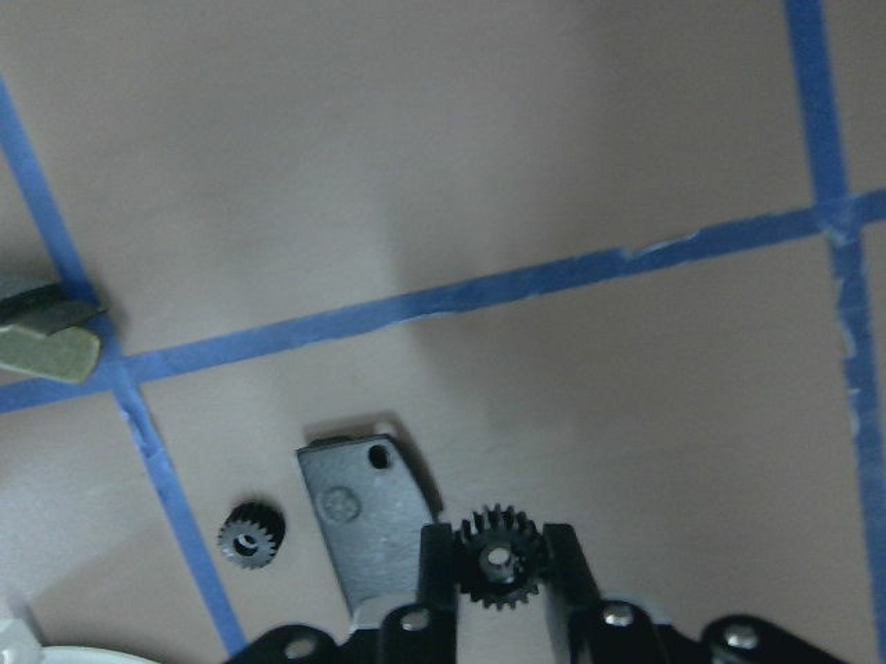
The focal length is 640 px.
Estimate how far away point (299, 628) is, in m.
0.11
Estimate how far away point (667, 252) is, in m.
0.20
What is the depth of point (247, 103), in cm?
19.5
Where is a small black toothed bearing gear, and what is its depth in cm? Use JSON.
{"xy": [500, 547], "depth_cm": 14.5}
